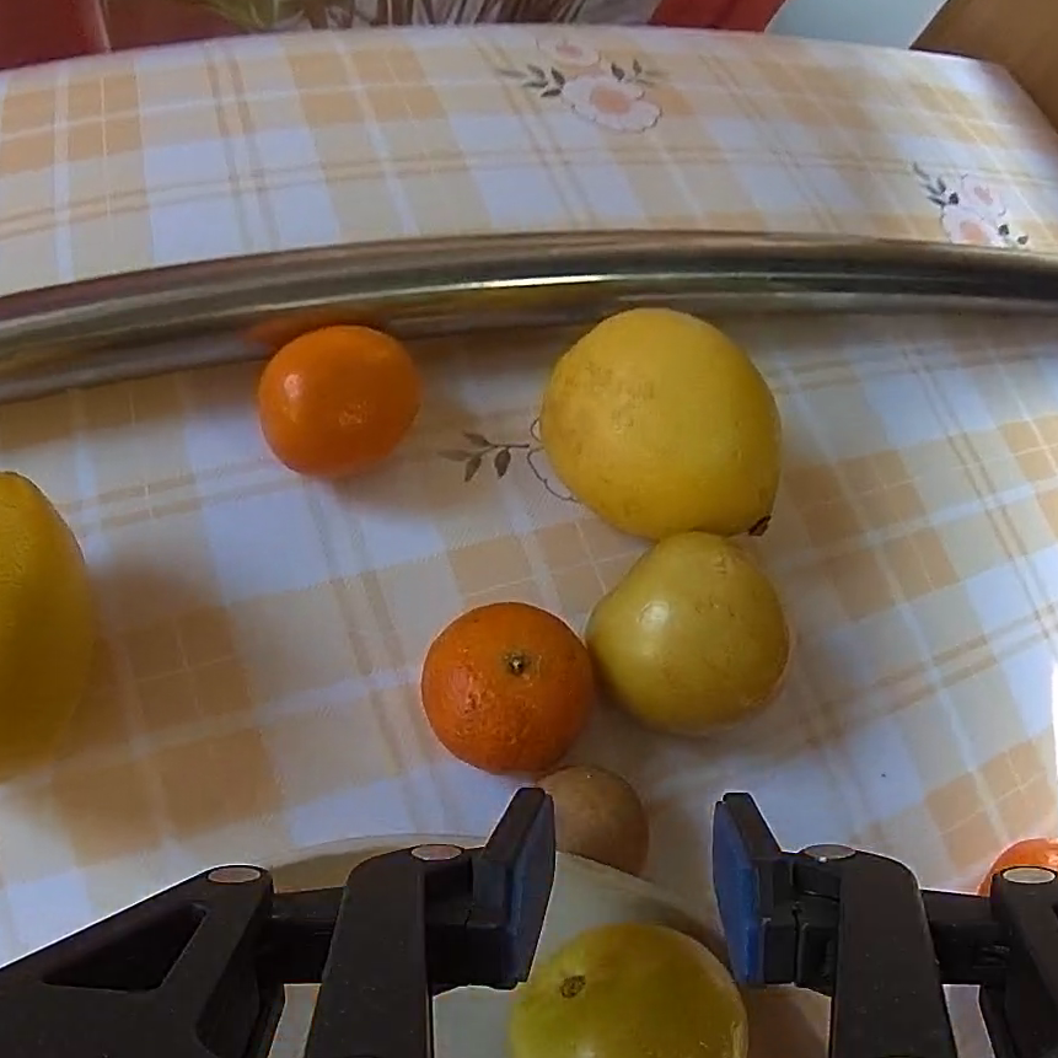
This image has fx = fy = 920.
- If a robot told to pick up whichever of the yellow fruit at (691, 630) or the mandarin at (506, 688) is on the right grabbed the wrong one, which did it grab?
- The mandarin.
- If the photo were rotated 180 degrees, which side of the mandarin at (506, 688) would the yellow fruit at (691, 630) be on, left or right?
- Left.
